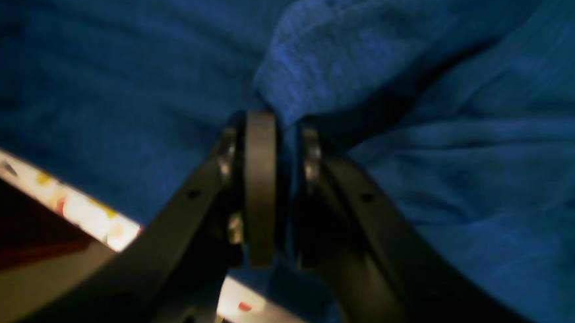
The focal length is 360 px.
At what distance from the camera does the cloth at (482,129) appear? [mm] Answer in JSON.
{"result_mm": 159}
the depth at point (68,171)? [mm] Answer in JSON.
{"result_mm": 267}
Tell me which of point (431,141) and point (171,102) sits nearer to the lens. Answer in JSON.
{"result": "point (431,141)"}
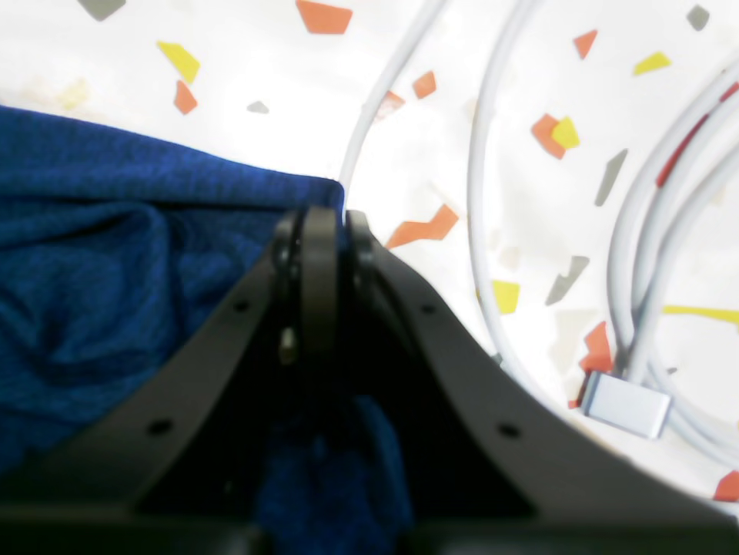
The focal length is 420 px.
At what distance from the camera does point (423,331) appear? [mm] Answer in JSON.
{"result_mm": 77}
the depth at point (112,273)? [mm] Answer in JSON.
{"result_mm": 99}
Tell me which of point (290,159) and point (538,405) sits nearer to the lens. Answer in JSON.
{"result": "point (538,405)"}
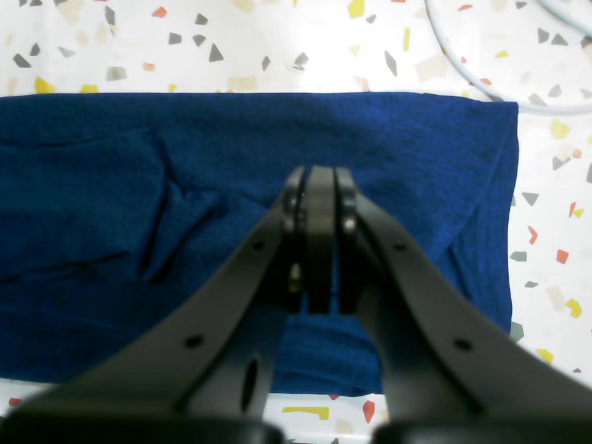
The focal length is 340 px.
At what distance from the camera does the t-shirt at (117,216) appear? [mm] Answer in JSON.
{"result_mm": 205}
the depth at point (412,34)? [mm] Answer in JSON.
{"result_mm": 190}
